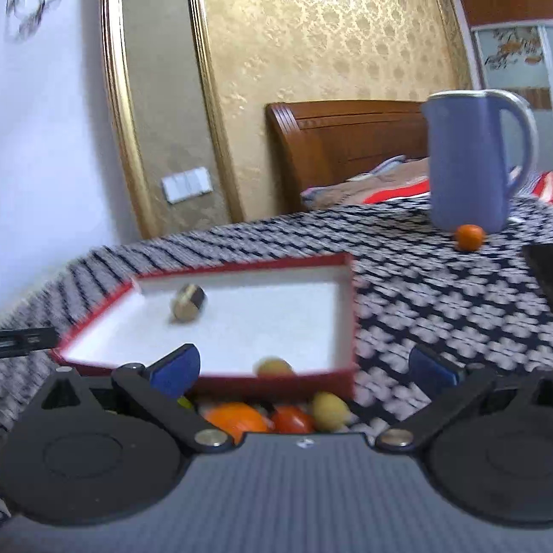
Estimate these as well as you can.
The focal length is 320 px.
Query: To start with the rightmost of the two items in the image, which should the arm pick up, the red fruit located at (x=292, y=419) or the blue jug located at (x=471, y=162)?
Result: the blue jug
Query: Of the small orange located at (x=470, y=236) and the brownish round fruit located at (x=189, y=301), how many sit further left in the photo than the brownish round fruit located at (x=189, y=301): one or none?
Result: none
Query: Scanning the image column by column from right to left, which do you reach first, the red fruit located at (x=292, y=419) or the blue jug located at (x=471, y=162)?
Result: the blue jug
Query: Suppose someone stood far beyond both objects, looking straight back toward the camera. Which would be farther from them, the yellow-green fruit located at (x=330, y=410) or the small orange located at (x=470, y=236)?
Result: the yellow-green fruit
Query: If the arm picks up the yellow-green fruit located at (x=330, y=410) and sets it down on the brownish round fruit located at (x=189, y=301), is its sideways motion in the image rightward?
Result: no
